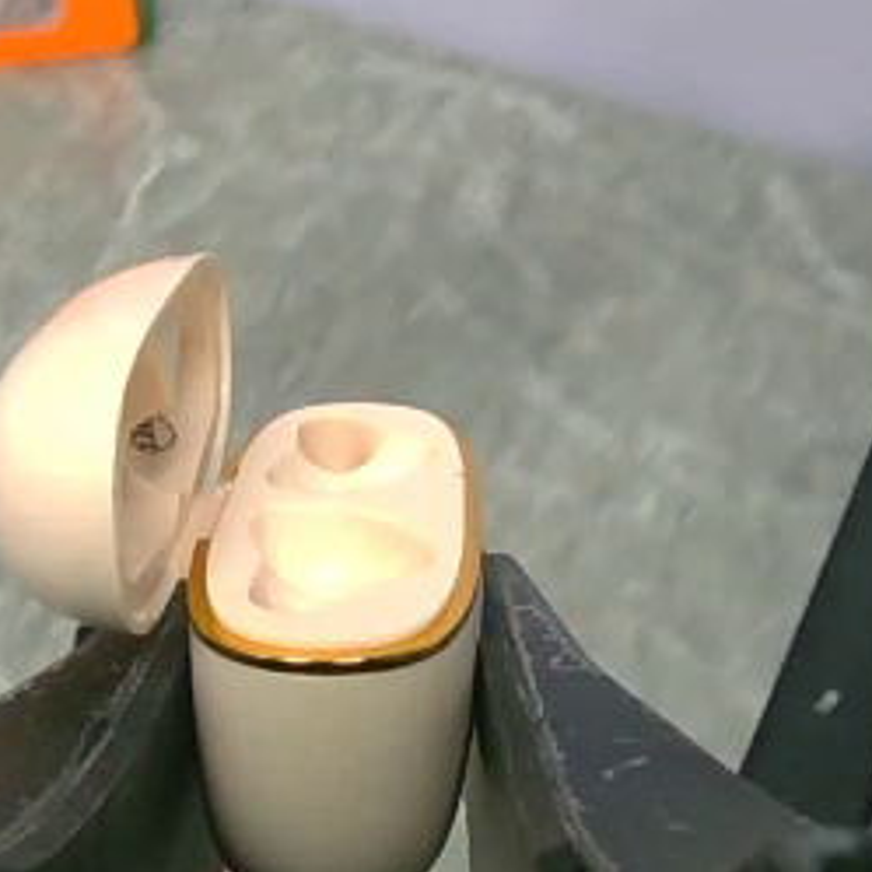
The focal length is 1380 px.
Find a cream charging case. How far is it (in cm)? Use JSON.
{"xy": [327, 558], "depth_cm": 11.4}
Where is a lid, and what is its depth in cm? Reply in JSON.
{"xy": [110, 411], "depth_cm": 9.9}
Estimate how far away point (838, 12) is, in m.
0.677
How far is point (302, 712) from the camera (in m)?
0.099
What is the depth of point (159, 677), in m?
0.105
